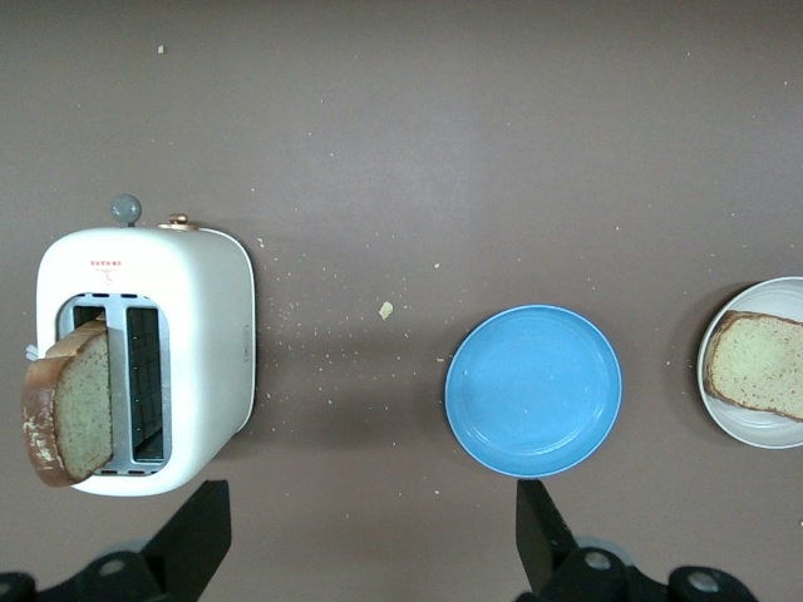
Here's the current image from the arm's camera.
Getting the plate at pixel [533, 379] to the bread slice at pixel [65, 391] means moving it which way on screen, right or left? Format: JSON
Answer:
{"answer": "left"}
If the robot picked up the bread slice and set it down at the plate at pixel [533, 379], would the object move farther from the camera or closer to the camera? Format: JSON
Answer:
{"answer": "farther"}
